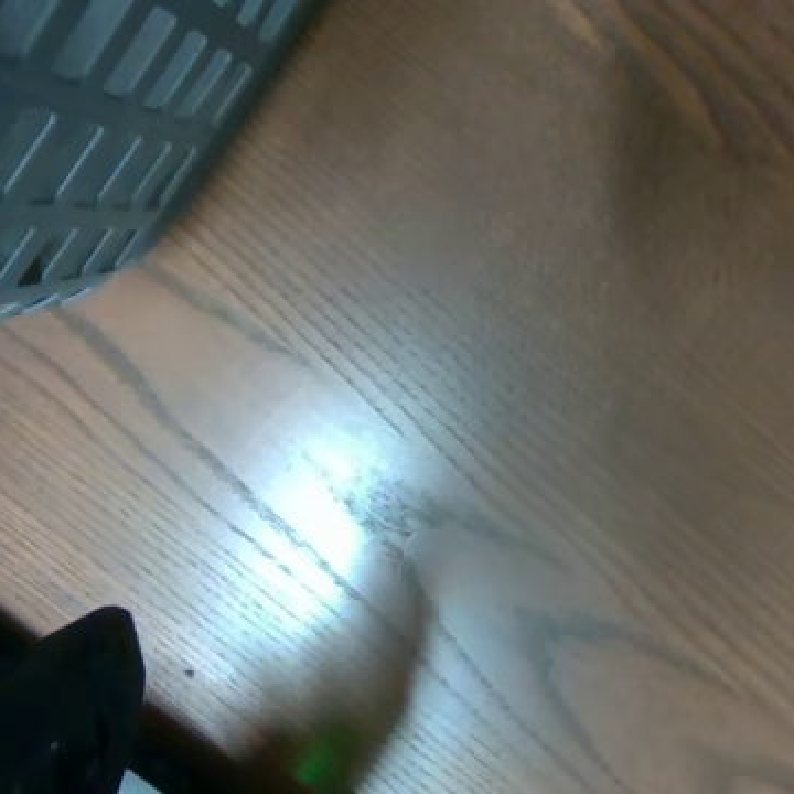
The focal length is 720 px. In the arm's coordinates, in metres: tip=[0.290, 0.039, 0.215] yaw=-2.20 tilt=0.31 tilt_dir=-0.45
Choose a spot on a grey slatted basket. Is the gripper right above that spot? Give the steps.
Grey slatted basket: at (1, 131)
Where the gripper would land: (505, 398)
Error right in the picture ≈ -0.117 m
Error up in the picture ≈ 0.083 m
Picture right, in the arm's axes = (cos(yaw), sin(yaw)) = (cos(-2.20), sin(-2.20)) = (-0.589, -0.808)
Picture up, in the arm's axes = (-sin(yaw), cos(yaw)) = (0.808, -0.589)
Move = error right · picture right + error up · picture up = -0.117 · (-0.589, -0.808) + 0.083 · (0.808, -0.589) = (0.136, 0.046) m
Goal = tip + move = (0.290, 0.039) + (0.136, 0.046) = (0.426, 0.085) m
Length of the move = √(0.136² + 0.046²) = 0.144 m
Lined up (within 0.02 m)? 0.144 ≥ 0.02, so no
